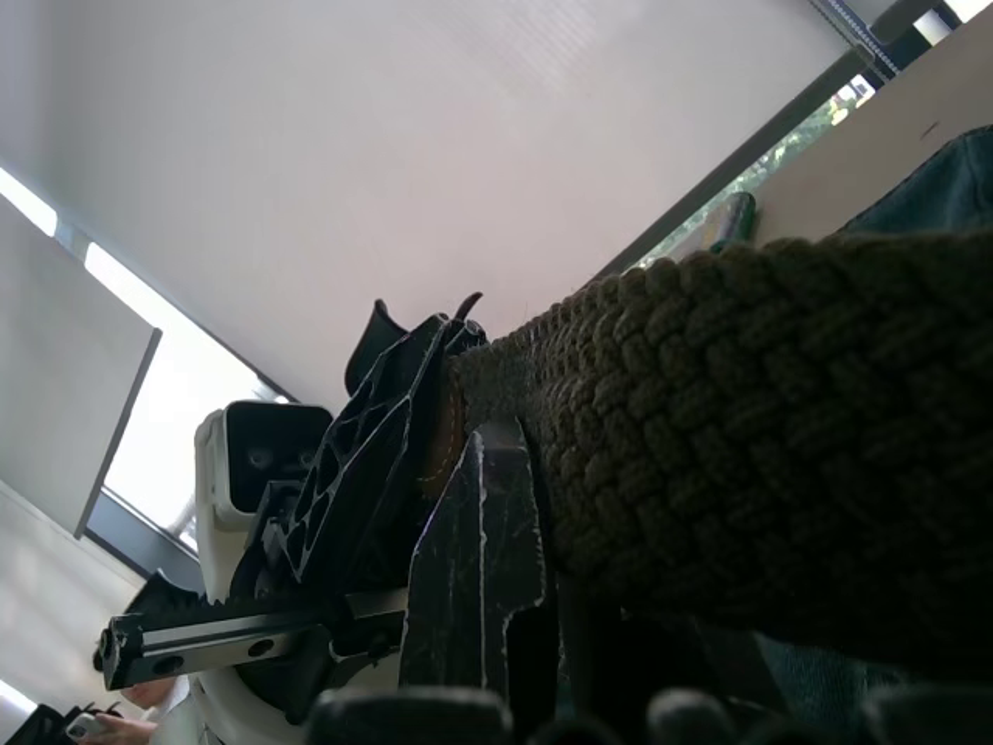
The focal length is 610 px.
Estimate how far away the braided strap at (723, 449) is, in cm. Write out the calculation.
Real size ≈ 3.9 cm
Edge pixels: (723, 252), (723, 624)
Apparent size = 624 - 252 = 372 px
Distance = focal length * real size / apparent size = 610 * 3.9 / 372 = 6.4 cm
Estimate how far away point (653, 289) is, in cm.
7.0
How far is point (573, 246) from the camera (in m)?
0.993
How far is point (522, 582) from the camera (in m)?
0.061
